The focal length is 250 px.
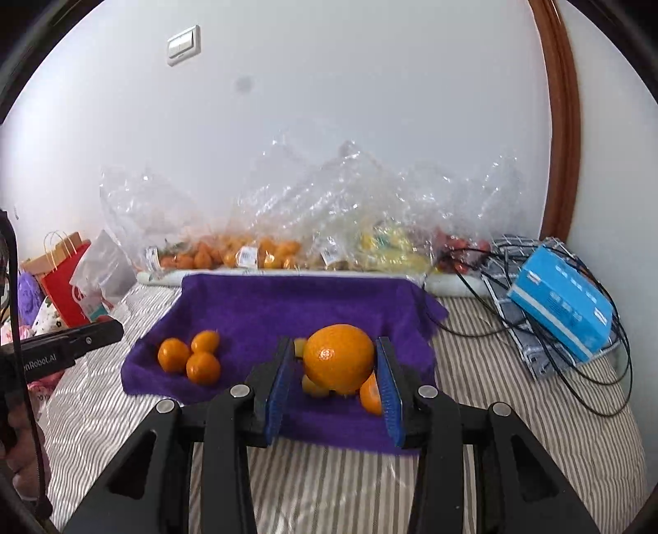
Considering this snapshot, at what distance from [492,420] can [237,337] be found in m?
0.31

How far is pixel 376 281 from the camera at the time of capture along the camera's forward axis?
0.34m

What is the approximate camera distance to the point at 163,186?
36.0cm

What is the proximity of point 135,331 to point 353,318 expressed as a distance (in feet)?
1.22

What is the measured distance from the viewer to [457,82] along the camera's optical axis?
0.32 m

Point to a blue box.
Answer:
(561,312)

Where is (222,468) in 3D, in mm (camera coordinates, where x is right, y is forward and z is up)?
(-27, 44, -46)

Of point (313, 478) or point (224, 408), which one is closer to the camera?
point (224, 408)

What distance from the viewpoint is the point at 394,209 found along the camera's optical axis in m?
0.38

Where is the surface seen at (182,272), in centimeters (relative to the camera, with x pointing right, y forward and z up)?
(-28.4, 41.9, 1.3)

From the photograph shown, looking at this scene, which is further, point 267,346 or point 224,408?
point 267,346

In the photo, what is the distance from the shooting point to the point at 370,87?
1.142ft

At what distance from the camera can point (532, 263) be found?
0.24 metres

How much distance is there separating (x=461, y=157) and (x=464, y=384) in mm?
395

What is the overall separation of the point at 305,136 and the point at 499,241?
16.39 inches

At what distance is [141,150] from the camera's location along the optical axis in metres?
0.43

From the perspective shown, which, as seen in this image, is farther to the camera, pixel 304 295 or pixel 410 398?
pixel 304 295

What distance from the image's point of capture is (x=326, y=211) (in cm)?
41.7
